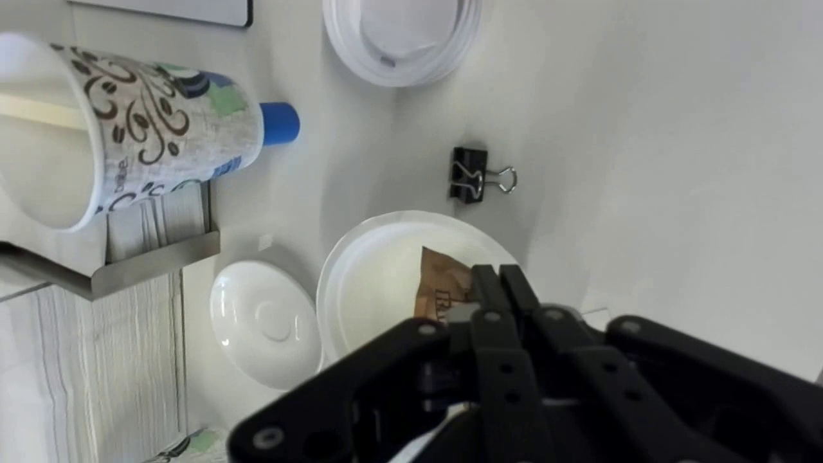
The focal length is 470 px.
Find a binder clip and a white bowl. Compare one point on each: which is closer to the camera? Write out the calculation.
Binder clip: pixel (472, 177), depth ≈ 29.2 cm
White bowl: pixel (264, 320), depth ≈ 40.8 cm
Depths: 29.2 < 40.8
Closer to the camera: binder clip
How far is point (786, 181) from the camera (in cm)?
23.4
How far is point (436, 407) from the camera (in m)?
0.123
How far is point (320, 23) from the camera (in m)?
0.316
